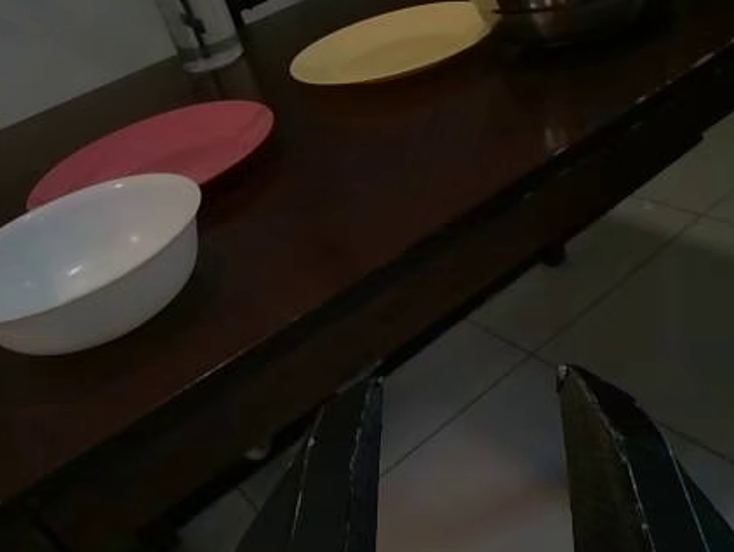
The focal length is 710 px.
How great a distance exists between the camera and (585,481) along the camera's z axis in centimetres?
8.7

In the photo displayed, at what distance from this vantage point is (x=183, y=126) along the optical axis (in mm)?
649

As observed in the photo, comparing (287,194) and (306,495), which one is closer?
(306,495)

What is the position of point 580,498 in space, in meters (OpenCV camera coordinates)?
(0.028, 0.029, 0.088)

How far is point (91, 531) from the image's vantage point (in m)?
0.340

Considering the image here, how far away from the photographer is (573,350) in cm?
122.8

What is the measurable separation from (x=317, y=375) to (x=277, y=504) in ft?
1.001

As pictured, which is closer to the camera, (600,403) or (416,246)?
(600,403)

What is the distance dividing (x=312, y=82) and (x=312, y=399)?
344mm

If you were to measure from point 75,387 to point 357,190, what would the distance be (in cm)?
20.8

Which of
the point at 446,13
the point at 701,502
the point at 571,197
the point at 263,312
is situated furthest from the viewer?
the point at 446,13

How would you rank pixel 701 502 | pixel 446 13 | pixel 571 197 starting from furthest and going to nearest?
1. pixel 446 13
2. pixel 571 197
3. pixel 701 502

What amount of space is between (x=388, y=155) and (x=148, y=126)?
0.279m

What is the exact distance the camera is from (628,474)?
0.251 feet

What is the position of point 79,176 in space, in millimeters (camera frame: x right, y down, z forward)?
(-242, -84, 611)

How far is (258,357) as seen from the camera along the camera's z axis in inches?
13.83

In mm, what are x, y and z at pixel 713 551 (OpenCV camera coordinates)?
(35, 28, 68)

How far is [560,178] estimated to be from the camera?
438mm

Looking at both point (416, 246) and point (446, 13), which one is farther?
point (446, 13)

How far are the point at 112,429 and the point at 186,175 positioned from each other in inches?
11.48

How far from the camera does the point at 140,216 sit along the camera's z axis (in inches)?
17.66

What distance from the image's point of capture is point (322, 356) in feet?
1.245

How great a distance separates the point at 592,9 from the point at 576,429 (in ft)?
1.655
